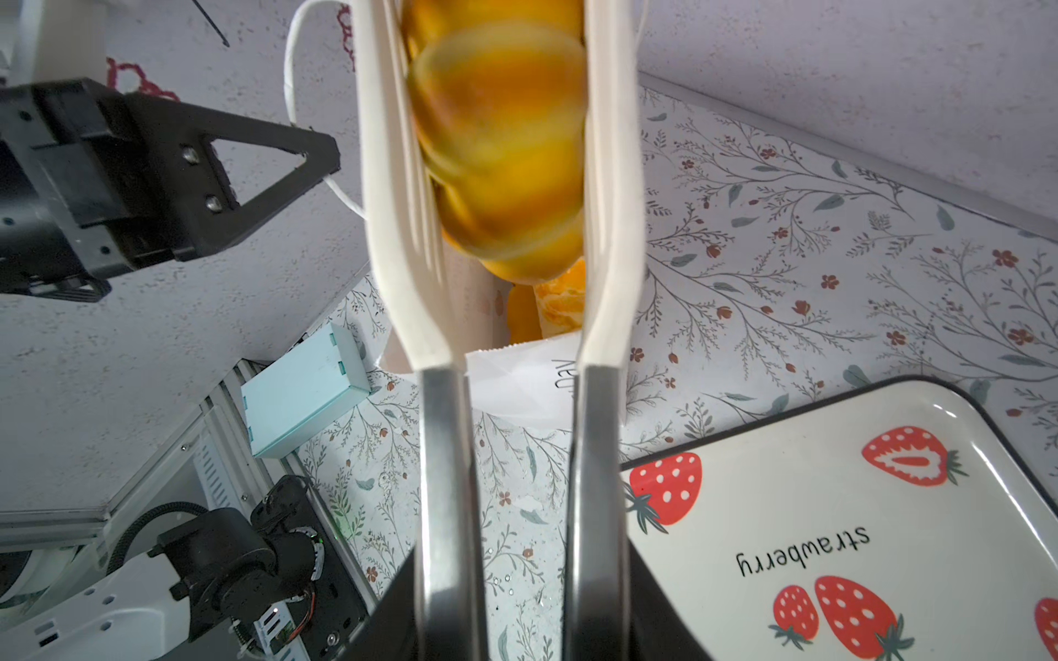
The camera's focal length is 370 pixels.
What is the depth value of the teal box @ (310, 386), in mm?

About 480mm from the camera.

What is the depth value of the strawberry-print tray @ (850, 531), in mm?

About 315mm from the camera.

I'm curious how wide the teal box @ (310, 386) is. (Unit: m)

I'd say 0.112m.

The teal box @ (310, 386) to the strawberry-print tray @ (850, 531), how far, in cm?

58.8cm or so.

